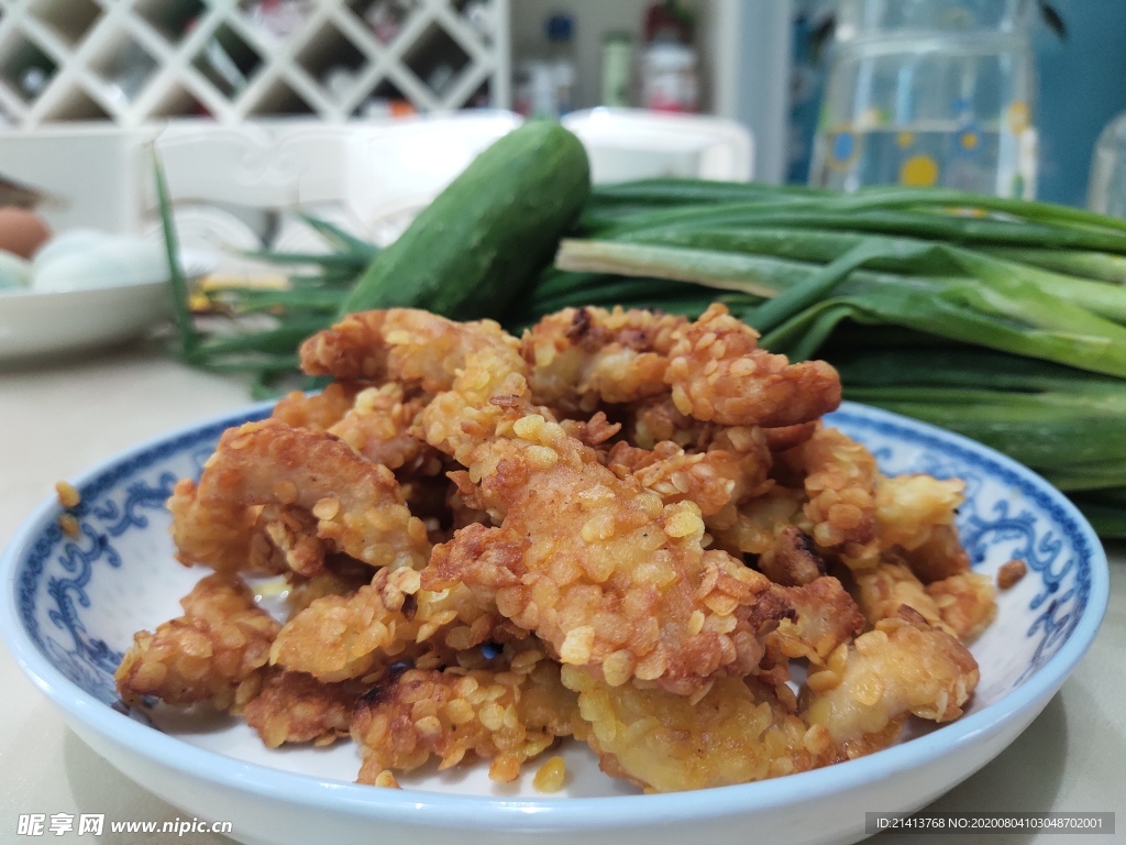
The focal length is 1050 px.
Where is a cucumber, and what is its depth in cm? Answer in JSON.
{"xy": [483, 229], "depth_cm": 35.4}
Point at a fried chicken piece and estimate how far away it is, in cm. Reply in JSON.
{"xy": [602, 564], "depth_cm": 17.5}
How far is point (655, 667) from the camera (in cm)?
16.5
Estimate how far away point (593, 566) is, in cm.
17.5
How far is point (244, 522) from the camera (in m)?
0.216
